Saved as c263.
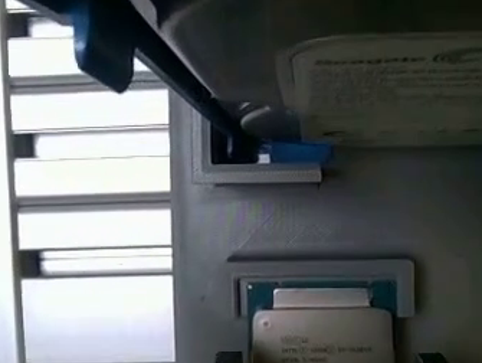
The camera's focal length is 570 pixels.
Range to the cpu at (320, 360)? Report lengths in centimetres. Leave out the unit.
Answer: 16.3
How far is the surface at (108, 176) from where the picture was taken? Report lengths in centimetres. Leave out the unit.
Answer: 19.3
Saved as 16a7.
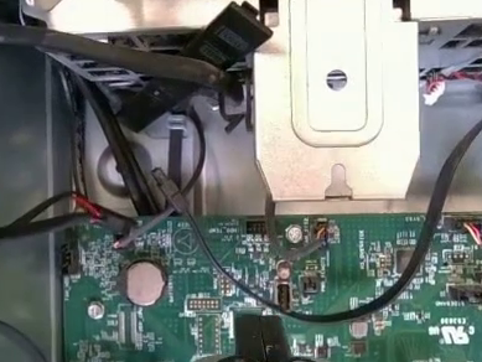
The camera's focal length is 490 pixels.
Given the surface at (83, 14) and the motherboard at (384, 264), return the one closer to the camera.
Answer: surface at (83, 14)
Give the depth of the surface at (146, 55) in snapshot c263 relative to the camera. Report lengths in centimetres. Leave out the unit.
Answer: 7.0
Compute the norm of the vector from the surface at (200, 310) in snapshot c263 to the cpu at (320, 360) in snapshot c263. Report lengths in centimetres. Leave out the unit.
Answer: 4.2
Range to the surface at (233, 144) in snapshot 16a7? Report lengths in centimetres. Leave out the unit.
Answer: 24.4
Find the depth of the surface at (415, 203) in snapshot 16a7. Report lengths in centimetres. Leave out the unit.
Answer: 23.7
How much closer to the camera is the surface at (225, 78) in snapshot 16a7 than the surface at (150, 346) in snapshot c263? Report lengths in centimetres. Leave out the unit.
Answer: 3.4
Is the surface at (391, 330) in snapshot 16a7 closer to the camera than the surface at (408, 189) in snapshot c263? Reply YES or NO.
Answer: NO
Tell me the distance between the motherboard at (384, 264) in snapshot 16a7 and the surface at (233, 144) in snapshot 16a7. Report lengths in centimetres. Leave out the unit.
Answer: 9.2
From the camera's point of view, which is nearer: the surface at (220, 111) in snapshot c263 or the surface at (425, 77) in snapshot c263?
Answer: surface at (425, 77) in snapshot c263
